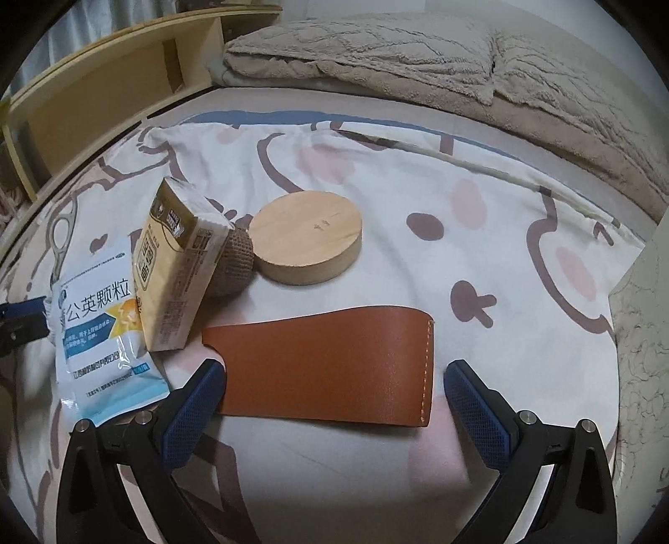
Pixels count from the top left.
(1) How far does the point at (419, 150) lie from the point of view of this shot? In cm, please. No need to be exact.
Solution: 18
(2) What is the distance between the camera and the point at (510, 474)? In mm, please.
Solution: 40
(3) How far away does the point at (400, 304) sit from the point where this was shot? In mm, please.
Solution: 121
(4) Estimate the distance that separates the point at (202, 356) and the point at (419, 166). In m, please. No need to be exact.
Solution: 0.19
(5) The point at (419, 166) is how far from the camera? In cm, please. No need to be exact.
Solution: 17
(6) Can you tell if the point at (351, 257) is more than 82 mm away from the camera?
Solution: Yes.
